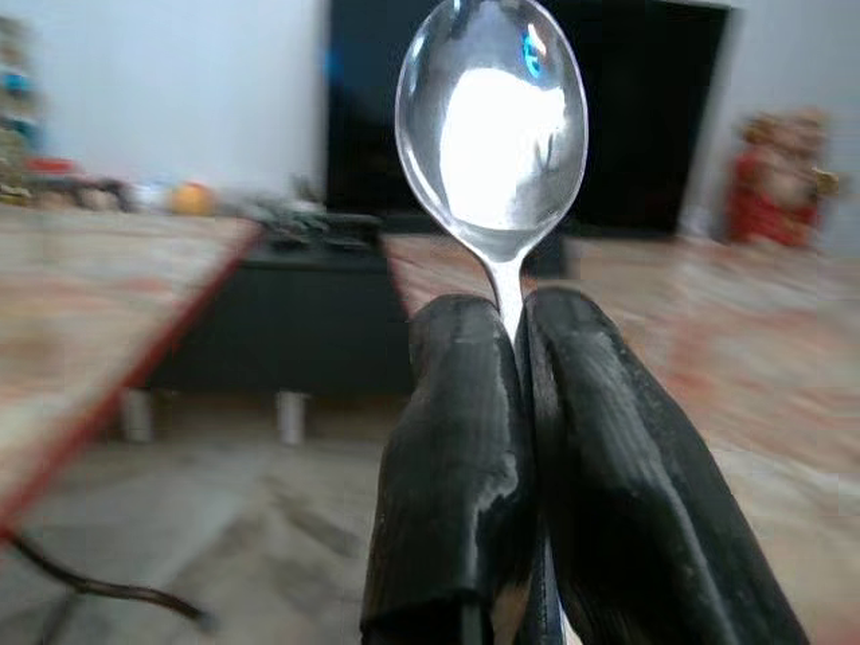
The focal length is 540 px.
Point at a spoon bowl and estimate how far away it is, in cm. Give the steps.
Pixel: (495, 128)
Edges: (403, 168), (585, 168)
Apparent size = 585 - 403 = 182 px
Physical size ~ 4.0 cm
Distance = focal length * physical size / apparent size = 540 * 4.0 / 182 = 11.9 cm
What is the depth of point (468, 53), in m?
0.113
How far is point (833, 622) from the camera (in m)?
0.233
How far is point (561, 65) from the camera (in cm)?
11.5
